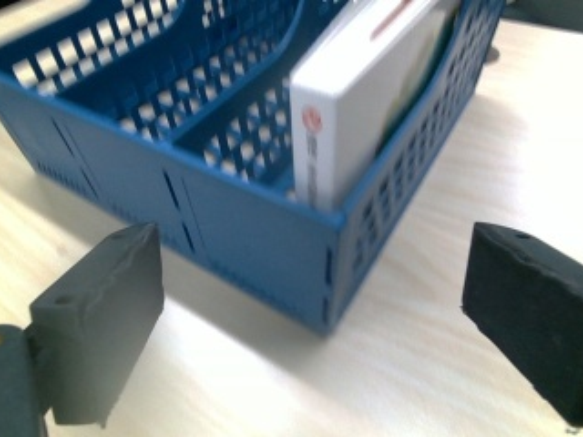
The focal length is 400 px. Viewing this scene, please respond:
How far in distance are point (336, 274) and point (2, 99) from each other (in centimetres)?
21.7

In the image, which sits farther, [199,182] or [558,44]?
[558,44]

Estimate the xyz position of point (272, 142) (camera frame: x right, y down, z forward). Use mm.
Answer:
(-12, -46, 243)

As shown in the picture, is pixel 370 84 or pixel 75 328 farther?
pixel 370 84

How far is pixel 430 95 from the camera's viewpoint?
184 mm

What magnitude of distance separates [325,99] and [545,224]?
199mm

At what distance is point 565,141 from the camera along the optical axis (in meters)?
0.293

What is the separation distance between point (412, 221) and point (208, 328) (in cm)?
13.8

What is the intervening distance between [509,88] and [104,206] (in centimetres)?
33.4

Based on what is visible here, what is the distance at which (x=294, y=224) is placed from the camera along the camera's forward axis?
5.70 inches

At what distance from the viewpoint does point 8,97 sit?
0.709ft

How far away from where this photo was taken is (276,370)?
190 mm

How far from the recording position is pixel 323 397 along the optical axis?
0.182m

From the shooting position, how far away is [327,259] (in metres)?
0.149

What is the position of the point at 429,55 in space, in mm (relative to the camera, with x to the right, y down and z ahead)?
(58, -69, 169)

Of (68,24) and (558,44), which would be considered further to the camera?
(558,44)

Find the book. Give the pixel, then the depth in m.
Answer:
(357, 101), 0.124 m

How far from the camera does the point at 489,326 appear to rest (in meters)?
0.091
